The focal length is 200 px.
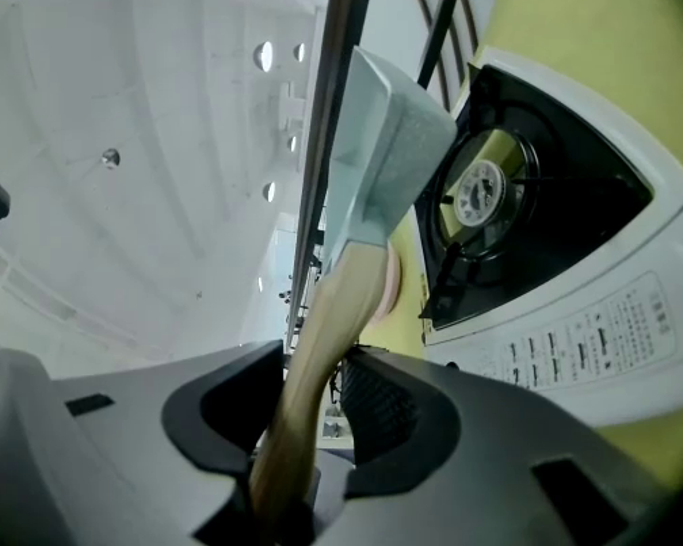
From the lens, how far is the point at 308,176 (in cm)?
56.8

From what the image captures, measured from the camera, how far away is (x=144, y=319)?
2.81m

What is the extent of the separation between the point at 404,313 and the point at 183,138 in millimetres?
4487

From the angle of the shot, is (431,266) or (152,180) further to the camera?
(152,180)

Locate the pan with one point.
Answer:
(399, 148)

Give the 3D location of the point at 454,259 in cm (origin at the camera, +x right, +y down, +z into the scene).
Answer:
(12.0, -1.2, 20.7)

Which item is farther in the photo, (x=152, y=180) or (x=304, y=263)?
(x=152, y=180)

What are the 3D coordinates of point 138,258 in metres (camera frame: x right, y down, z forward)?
(-3.384, -0.119, 2.461)

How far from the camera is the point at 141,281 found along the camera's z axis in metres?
2.63

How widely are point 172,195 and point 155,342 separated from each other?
3057 millimetres

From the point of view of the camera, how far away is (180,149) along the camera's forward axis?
263.6 cm

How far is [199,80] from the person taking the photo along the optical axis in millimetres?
2214

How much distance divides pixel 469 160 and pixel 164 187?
4297mm

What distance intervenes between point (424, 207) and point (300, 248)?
673mm

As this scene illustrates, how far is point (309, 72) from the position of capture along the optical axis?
4.36 metres

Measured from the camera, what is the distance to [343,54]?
28.3 cm

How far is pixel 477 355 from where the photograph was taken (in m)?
0.16

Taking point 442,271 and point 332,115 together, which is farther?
point 332,115
